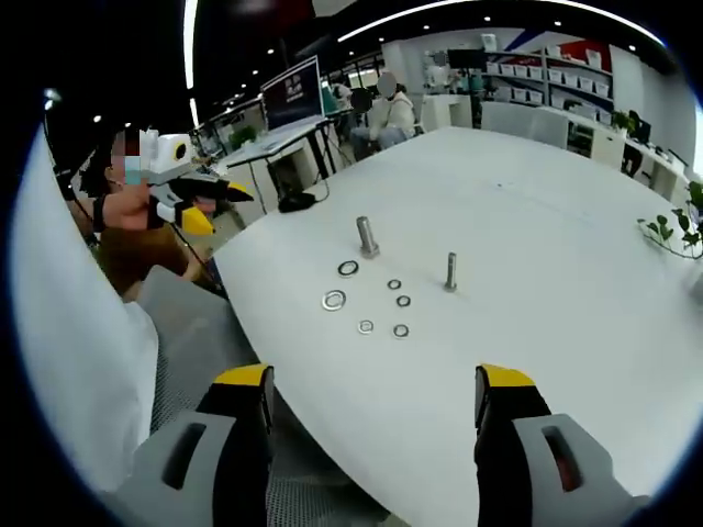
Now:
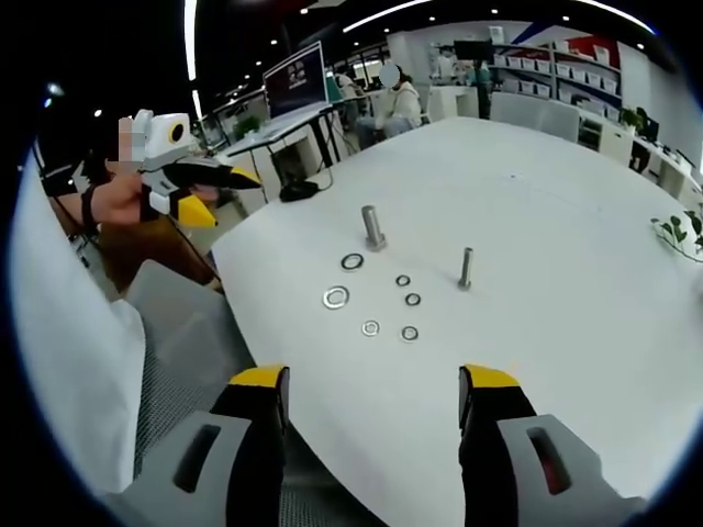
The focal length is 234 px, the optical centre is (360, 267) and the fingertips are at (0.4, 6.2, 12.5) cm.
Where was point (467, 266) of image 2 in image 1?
[452, 269]
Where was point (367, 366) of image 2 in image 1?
[362, 362]
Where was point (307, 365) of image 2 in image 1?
[306, 363]
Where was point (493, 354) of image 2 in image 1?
[490, 352]
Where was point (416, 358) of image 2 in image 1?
[408, 354]
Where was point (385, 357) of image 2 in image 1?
[378, 354]
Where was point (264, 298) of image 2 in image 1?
[265, 303]
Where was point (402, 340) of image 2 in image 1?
[394, 337]
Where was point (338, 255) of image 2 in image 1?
[335, 262]
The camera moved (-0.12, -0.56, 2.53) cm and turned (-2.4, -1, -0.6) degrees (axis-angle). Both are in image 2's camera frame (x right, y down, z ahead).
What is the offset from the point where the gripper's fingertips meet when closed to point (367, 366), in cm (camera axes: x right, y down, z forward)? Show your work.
Match in image 1: (362, 362)
Lens distortion: small
With the camera's turn undone = (362, 362) rotated by (2.4, 1, 0.6) degrees = (365, 351)
Shift in y = 351 - 366 = -15 px
Pixels from centre = 351 - 267 = 84 px
Depth = (focal length · move down - pixels from centre · move ahead) / shift = (234 · (-0.56) - 84 · 2.53) / (-15) = (-131.04 - 212.52) / (-15) = -343.56 / (-15) = 22.9 cm
Right of the camera ≈ 0.8 cm
Down from the camera ≈ 10.3 cm
From the fingertips = (right, down, depth) - fingertips = (0.8, 10.3, 22.9) - (0.4, 6.2, 12.5) = (0.4, 4.1, 10.4) cm
Between the fingers? no
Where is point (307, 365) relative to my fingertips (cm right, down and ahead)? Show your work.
Match in image 1: (306, 363)
Lens distortion: small
With the camera's turn undone = (306, 363) rotated by (2.4, 1, 0.6) degrees = (310, 351)
Shift in y = 351 - 365 = -14 px
Pixels from centre = 351 - 267 = 84 px
Depth = (focal length · move down - pixels from centre · move ahead) / shift = (234 · (-0.56) - 84 · 2.53) / (-14) = (-131.04 - 212.52) / (-14) = -343.56 / (-14) = 24.5 cm
Right of the camera ≈ -6.1 cm
Down from the camera ≈ 11.2 cm
From the fingertips = (right, down, depth) - fingertips = (-6.1, 11.2, 24.5) - (0.4, 6.2, 12.5) = (-6.5, 5.0, 12.0) cm
Between the fingers? no
